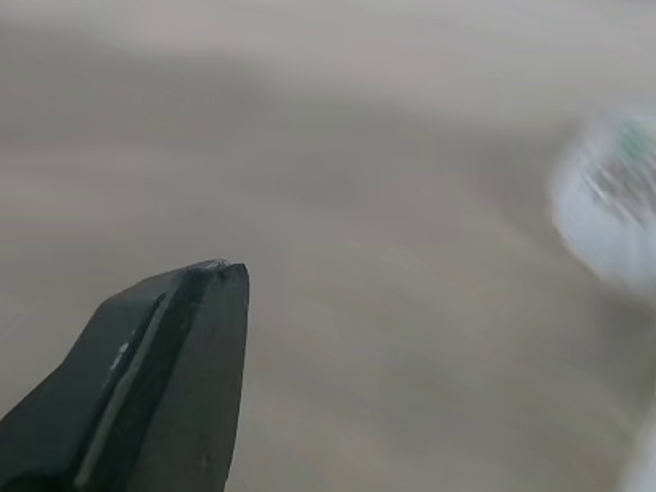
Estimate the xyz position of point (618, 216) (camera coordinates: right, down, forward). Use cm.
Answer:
(9.7, -1.0, 19.9)

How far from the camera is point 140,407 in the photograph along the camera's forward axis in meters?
0.063

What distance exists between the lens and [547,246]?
20.6 cm

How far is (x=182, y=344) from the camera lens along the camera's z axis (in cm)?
7.2

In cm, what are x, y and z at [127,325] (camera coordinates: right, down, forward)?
(-2.2, 0.9, 7.3)

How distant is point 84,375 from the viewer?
0.066 meters

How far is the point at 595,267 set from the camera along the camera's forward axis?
198mm

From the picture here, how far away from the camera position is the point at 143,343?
2.76 inches

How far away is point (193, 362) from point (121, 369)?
1.0 centimetres

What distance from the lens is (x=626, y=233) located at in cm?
19.6

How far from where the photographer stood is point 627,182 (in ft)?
0.671

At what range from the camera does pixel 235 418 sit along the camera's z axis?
94 mm

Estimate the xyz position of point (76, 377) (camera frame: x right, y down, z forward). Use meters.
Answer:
(-0.025, 0.013, 0.066)
